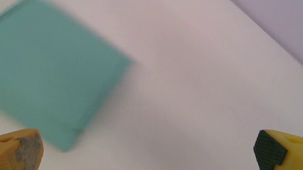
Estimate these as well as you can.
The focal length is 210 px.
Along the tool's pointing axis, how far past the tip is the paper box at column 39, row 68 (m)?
0.17 m.
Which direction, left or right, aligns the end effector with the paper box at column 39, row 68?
Left.
